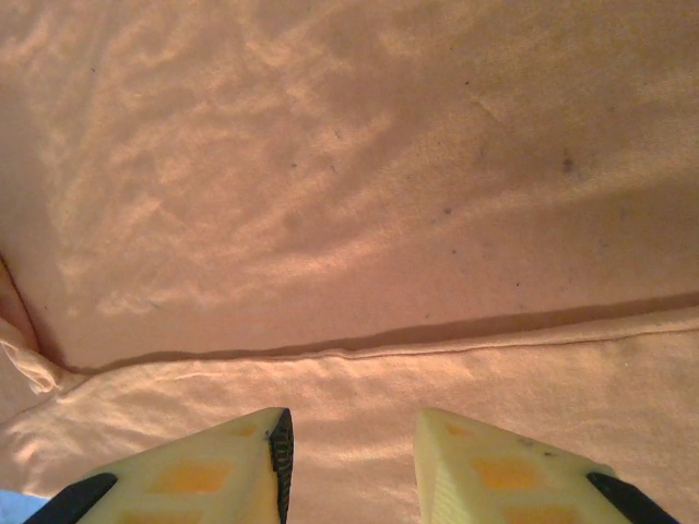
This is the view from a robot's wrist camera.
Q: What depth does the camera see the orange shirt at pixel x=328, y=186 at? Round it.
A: The range from the camera to the orange shirt at pixel x=328, y=186 is 0.17m.
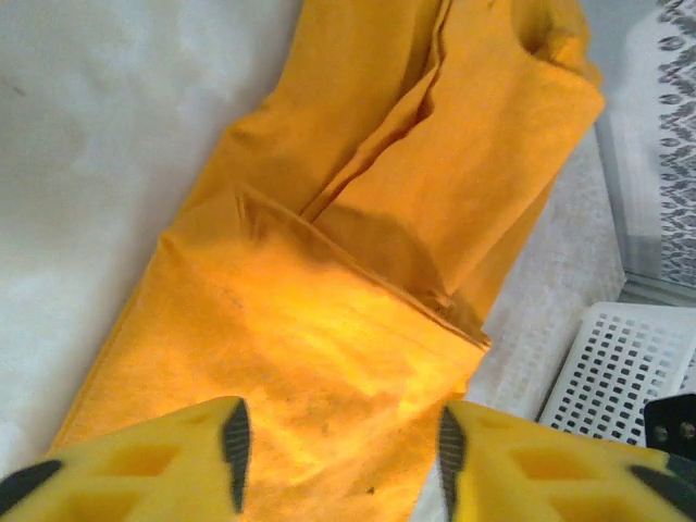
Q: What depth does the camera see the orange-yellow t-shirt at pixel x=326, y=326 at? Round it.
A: The range from the camera to the orange-yellow t-shirt at pixel x=326, y=326 is 0.16m.
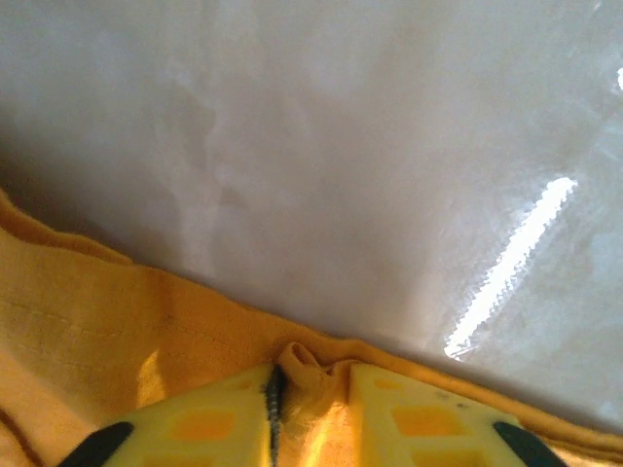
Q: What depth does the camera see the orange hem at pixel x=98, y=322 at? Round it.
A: The range from the camera to the orange hem at pixel x=98, y=322 is 0.08m.
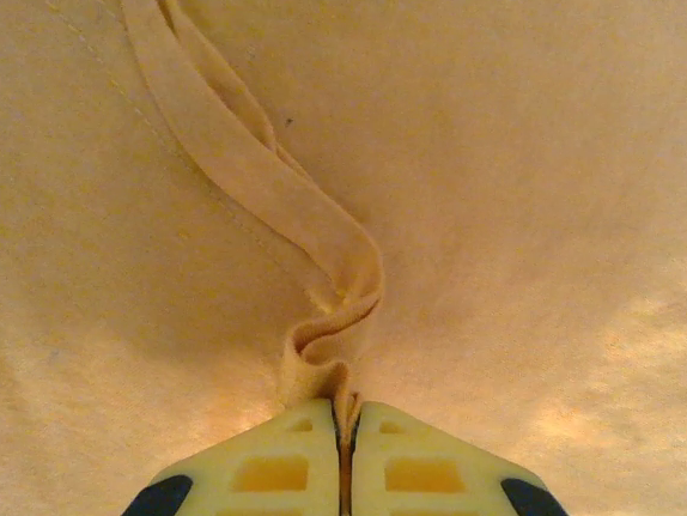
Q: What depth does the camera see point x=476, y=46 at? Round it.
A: The range from the camera to point x=476, y=46 is 0.10m.
